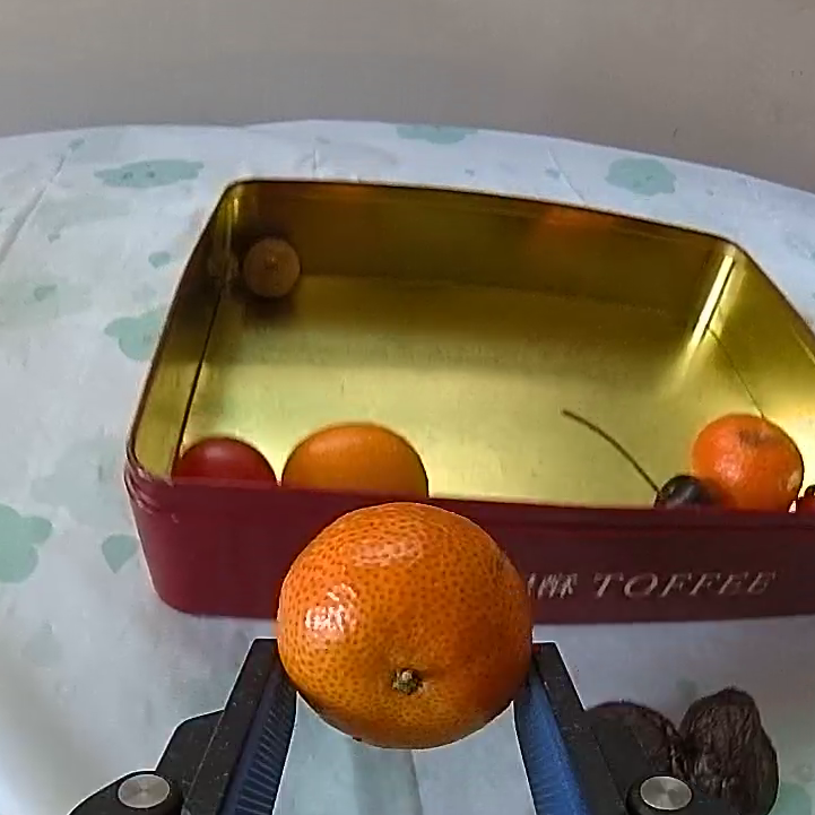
To pick up the orange at 400,608, how wide is it across? Answer: about 3.8 cm
For my depth test, please say which of the orange at 400,608 and the red tomato at 237,460 is the farther object. Answer: the red tomato
